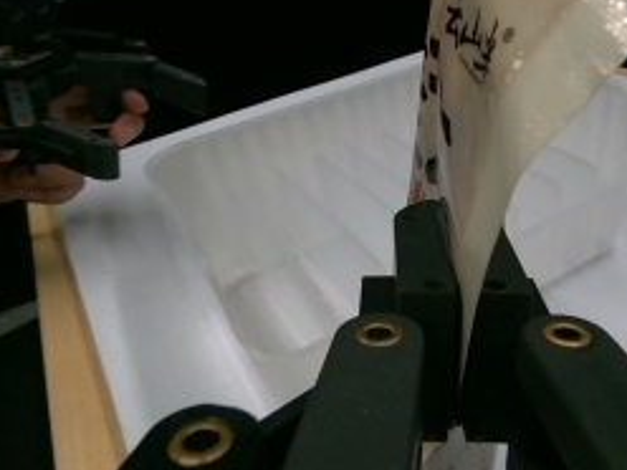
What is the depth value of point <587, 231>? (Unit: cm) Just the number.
27.1
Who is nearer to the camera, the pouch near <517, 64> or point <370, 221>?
pouch near <517, 64>
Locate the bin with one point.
<289, 228>
